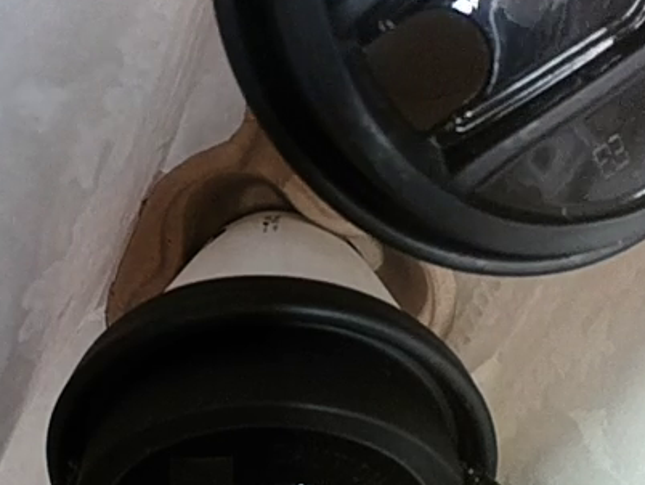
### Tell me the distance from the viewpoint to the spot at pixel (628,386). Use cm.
19.2 cm

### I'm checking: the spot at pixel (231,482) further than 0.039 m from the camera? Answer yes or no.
Yes

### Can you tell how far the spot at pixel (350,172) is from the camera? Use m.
0.111 m

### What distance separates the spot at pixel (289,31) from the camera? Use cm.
9.6 cm

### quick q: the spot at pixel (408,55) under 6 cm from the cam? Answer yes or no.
No

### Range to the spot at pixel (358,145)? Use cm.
10.6 cm

